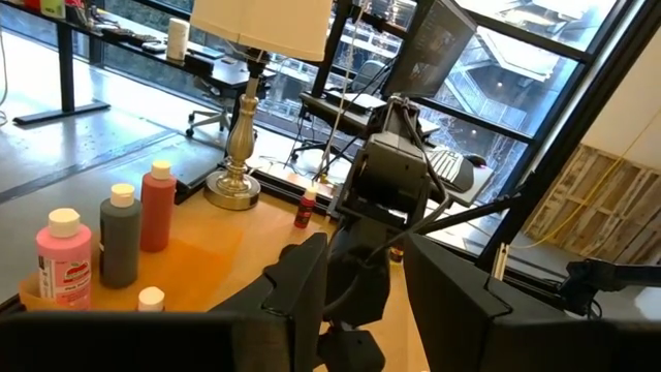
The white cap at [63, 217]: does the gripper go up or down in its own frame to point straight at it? down
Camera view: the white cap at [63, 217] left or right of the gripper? left
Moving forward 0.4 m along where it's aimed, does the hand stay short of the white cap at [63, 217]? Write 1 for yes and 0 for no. 0
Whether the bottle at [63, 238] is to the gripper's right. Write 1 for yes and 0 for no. 0
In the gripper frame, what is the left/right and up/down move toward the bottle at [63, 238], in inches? left by 12.4; down by 4.8
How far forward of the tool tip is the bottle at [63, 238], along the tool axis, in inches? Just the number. 9.2
